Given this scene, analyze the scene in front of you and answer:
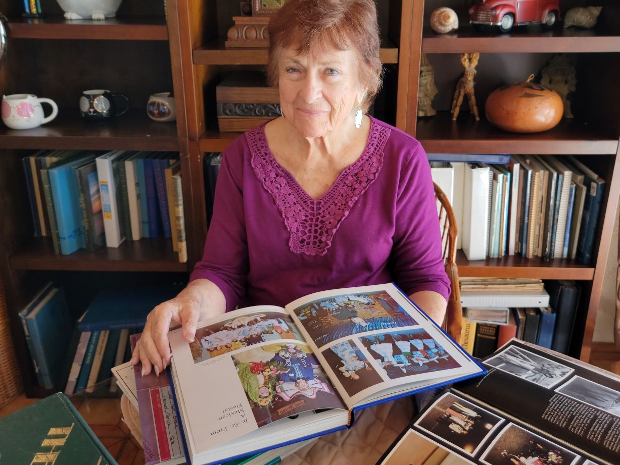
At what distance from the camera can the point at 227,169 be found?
1345mm

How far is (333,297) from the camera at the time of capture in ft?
3.41

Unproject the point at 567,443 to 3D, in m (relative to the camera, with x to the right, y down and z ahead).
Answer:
(0.35, 0.28, 0.76)

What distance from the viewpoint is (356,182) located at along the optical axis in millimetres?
1290

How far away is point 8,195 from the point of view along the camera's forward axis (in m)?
1.81

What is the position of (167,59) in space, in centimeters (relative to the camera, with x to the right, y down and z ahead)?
(-48, -59, 188)

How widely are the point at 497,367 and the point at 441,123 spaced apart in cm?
101

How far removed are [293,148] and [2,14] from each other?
0.94 metres

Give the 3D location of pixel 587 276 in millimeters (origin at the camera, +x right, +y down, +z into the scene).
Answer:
(848, 135, 1697)

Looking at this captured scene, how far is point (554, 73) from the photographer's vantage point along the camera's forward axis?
5.75 feet

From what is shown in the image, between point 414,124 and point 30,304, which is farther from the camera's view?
point 30,304

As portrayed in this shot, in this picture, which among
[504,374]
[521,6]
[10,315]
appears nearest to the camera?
[504,374]

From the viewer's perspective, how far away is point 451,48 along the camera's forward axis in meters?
1.49

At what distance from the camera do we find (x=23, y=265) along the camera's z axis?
1.82 meters

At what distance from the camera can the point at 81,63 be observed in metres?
1.91

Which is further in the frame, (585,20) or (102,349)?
(102,349)

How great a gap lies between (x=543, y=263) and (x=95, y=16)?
5.08 ft

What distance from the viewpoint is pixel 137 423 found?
0.93m

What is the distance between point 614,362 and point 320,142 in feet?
4.47

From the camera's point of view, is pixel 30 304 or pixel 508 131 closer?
pixel 508 131

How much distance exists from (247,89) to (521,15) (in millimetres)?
804

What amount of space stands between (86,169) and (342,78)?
977 millimetres

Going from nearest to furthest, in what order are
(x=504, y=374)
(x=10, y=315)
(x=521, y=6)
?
(x=504, y=374), (x=521, y=6), (x=10, y=315)
